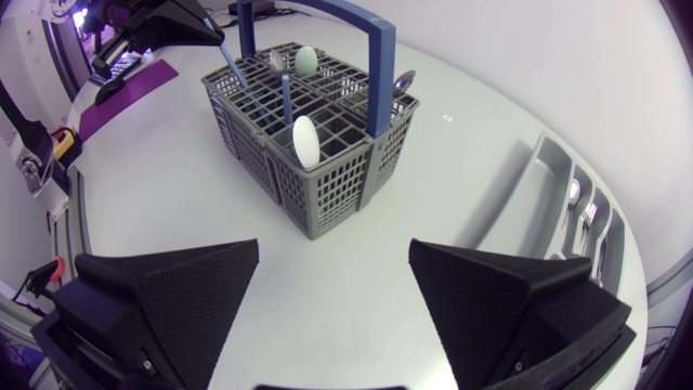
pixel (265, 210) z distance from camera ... 11 in.
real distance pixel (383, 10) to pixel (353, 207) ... 26 in.
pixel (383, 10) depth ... 24 in.
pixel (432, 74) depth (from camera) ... 21 in.
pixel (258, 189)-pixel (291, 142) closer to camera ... Pixel (291, 142).
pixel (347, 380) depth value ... 7 in.
